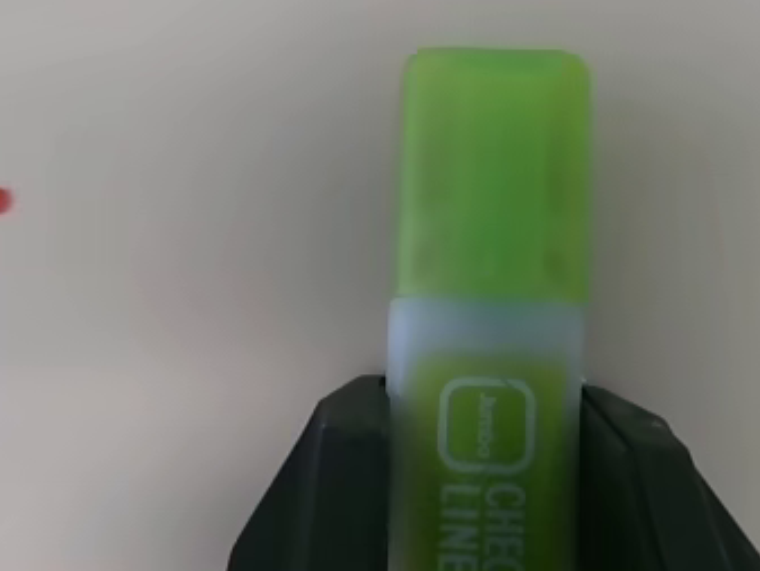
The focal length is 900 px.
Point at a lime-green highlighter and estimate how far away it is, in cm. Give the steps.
Pixel: (485, 323)
Edge pixels: (391, 402), (576, 408)
Apparent size = √((576 − 391)² + (408 − 402)²) = 185 px
Real size ≈ 2.2 cm
Depth = focal length × real size ÷ apparent size = 900 × 2.2 ÷ 185 = 10.7 cm
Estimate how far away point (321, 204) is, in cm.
12.4
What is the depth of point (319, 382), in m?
0.122
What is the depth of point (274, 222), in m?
0.125
